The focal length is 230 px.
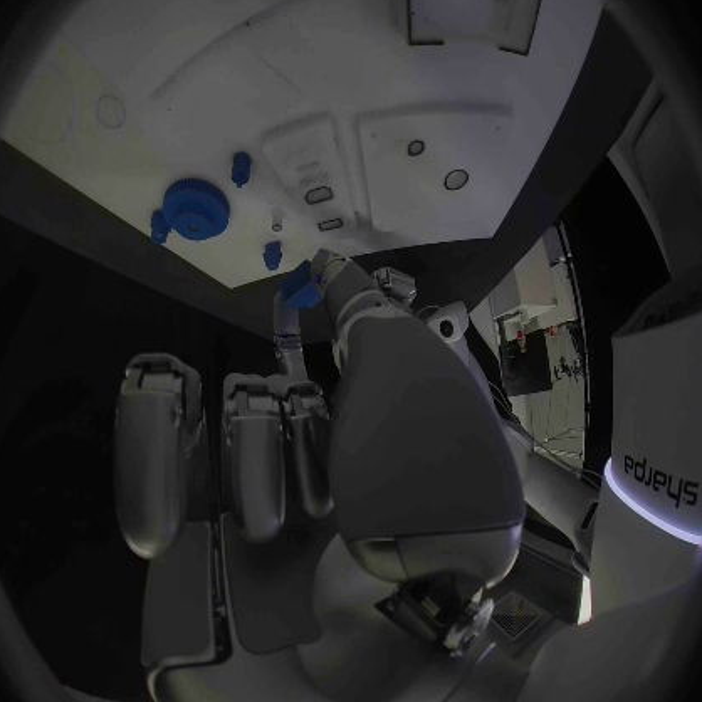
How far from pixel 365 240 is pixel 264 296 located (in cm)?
21.4

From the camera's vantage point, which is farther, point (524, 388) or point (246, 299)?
point (524, 388)

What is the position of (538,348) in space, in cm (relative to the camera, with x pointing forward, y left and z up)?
(130.7, -134.7, 1.5)

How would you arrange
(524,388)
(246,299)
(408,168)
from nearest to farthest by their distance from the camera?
(408,168)
(246,299)
(524,388)

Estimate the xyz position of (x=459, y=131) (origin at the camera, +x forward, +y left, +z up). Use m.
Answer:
(0.122, -0.079, 0.124)

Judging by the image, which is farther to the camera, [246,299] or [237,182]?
[246,299]

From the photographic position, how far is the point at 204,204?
0.489ft

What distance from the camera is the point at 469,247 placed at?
0.286 meters

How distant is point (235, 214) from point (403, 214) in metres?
0.167

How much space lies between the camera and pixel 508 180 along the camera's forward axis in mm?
161

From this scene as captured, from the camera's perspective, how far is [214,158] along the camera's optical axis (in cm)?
12.6

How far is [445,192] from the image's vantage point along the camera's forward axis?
0.179m

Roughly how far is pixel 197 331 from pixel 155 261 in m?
0.552

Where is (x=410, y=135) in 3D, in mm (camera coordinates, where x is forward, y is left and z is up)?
(128, -43, 120)

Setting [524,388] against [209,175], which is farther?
[524,388]

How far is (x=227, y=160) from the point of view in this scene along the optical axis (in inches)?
5.17

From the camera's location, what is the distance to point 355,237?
0.249 m

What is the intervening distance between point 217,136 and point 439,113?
15.1cm

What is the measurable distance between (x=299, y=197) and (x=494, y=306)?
1891mm

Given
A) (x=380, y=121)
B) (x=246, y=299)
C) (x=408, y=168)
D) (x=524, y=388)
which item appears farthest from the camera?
(x=524, y=388)

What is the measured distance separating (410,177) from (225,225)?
0.560 ft

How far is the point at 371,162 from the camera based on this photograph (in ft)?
0.489

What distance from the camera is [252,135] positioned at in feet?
0.392
